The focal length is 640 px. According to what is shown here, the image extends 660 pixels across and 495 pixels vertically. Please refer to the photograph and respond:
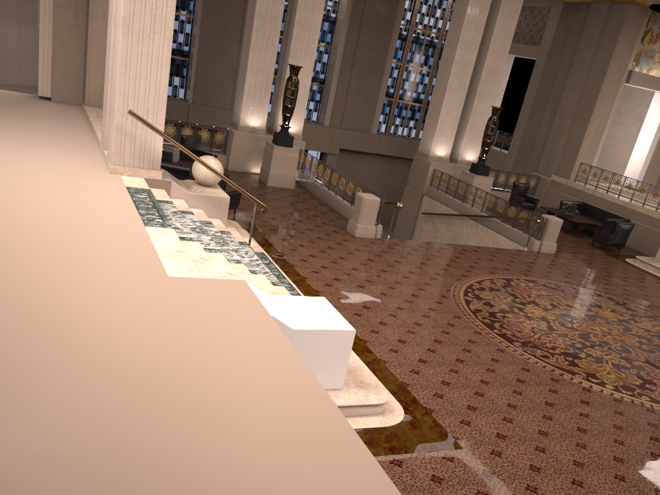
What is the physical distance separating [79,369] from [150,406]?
2.06 ft

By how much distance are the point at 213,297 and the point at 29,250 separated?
5.96 ft

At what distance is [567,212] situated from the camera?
709 inches

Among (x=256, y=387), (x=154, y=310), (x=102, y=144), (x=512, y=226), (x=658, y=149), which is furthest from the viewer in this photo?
(x=658, y=149)

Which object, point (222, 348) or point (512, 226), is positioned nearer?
point (222, 348)

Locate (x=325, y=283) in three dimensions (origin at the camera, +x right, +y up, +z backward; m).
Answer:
(-0.07, -0.56, -9.76)

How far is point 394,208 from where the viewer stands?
13021 millimetres

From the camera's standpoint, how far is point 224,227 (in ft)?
32.6

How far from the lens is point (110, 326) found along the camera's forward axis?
4.85 meters

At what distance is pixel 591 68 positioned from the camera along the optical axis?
66.5 feet

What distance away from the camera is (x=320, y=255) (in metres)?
11.1

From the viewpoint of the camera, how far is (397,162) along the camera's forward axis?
88.1ft

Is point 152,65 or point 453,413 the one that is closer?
point 453,413

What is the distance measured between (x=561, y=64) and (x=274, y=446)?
67.4 feet

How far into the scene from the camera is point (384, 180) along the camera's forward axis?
26892mm

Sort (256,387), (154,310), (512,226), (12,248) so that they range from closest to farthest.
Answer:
(256,387) < (154,310) < (12,248) < (512,226)

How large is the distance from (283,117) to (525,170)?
10.4m

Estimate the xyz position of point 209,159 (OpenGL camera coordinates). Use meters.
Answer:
(-1.90, 1.37, -10.30)

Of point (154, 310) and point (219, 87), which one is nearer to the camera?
point (154, 310)

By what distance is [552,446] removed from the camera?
636 centimetres

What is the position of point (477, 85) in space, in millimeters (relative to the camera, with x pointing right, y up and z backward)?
(4239, 4614, -19043)

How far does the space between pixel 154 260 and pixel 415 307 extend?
4457 mm

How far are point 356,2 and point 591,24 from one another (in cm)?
803
